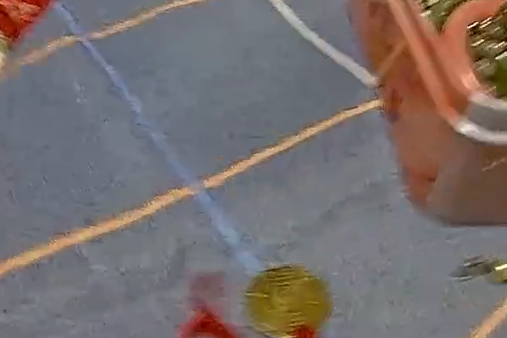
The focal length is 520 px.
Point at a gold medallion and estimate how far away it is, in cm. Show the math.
Pixel: (288, 302)
Edge pixels: (244, 303), (331, 303)
Size in the image = 331 - 244 = 87 px
Physical size ≈ 2.4 cm
Distance = focal length * physical size / size in the image = 520 * 2.4 / 87 = 14.3 cm
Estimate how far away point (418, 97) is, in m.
0.156
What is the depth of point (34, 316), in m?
0.122
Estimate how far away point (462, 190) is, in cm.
14.8
